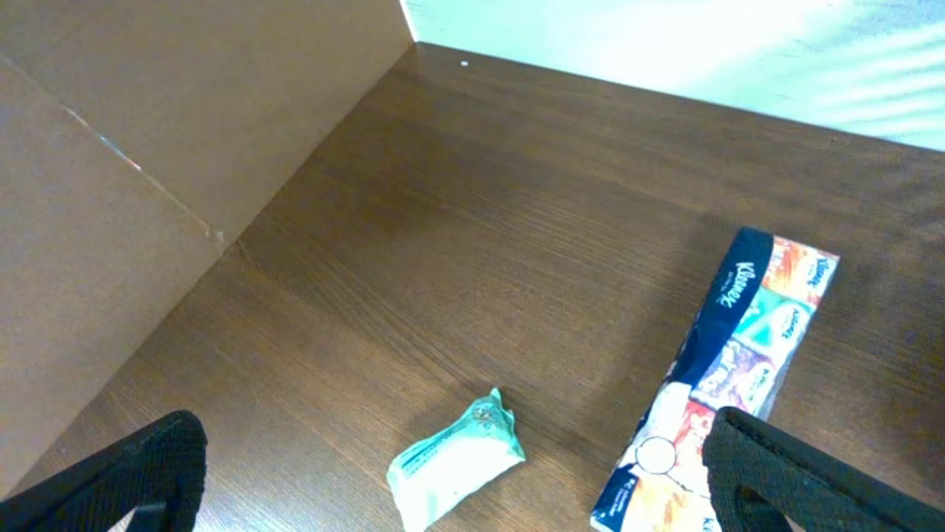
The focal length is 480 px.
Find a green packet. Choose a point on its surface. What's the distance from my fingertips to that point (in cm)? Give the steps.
Where the fingertips would meet: pixel (468, 437), depth ~ 9.5 cm
Green packet: pixel (451, 463), depth ~ 37.2 cm
Ahead = object depth - fingertip depth = 37.2 - 9.5 = 27.7 cm
Right of the fingertips ~ -1.7 cm
Down from the fingertips ~ 11.8 cm
Total distance = sqrt(ahead**2 + right**2 + down**2) = sqrt(27.7**2 + (-1.7)**2 + 11.8**2) = 30.2 cm
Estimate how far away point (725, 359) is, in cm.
34.3
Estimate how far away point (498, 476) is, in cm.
39.8
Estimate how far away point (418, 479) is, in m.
0.370
